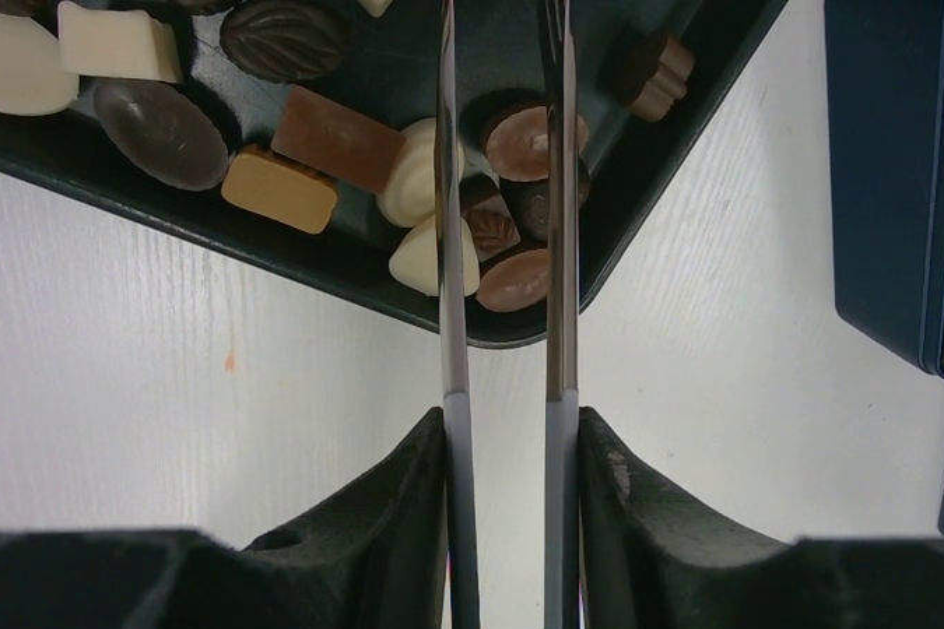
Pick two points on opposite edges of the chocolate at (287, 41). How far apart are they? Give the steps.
True span ≈ 3.4 cm
Edge pixels: (220, 41), (348, 41)
Span in the image = 348 − 220 = 128 px
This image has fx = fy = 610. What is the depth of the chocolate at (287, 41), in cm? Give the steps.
Depth = focal length × true span / span in the image = 610 × 3.4 / 128 = 16.2 cm
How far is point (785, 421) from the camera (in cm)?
34.2
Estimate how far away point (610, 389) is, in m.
0.290
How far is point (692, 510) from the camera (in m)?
0.083
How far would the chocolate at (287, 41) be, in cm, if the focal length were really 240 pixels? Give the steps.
Depth = focal length × true span / span in the image = 240 × 3.4 / 128 = 6.4 cm
